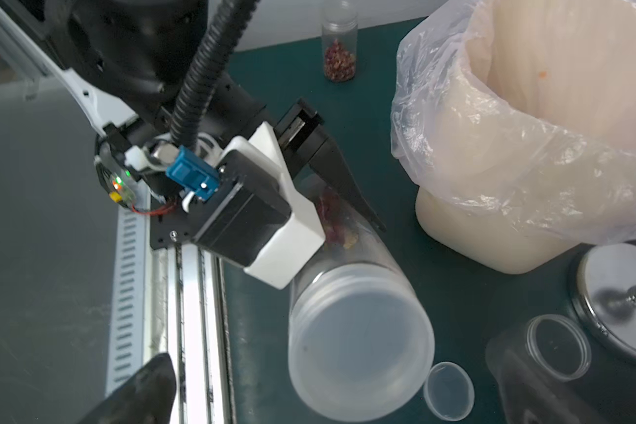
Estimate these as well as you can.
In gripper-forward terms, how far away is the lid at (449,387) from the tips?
188 mm

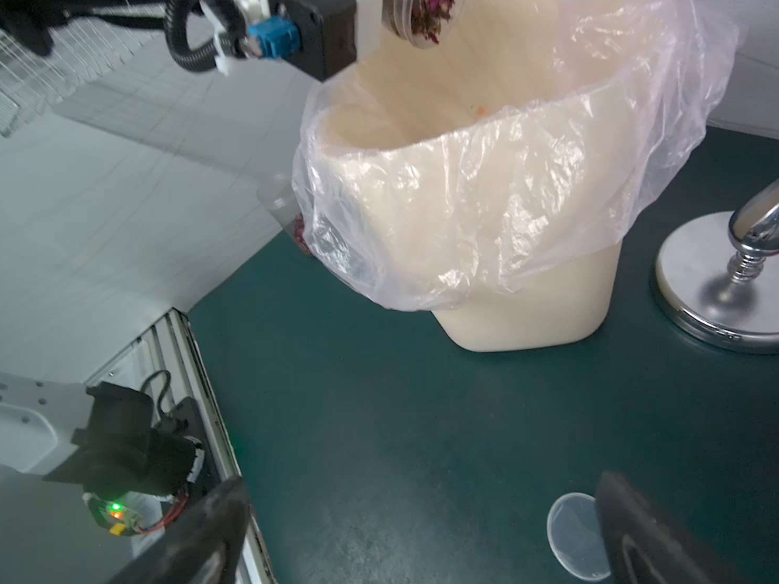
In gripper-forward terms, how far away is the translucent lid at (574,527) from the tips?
122 mm

